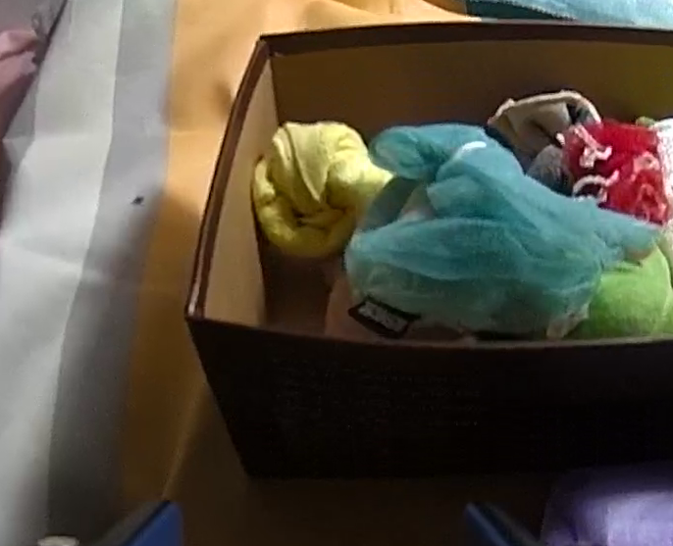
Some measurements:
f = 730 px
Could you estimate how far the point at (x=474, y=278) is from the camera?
Approx. 247 millimeters
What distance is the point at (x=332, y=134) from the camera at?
Approx. 352 millimeters
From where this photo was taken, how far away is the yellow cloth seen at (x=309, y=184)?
Approx. 349 millimeters
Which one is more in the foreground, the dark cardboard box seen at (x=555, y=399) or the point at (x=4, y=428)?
The dark cardboard box seen at (x=555, y=399)
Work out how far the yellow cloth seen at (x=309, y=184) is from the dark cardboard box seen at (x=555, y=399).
Approx. 163 millimeters
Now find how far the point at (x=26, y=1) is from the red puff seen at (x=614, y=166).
Approx. 605 millimeters
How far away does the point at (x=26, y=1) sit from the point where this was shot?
Approx. 657 millimeters
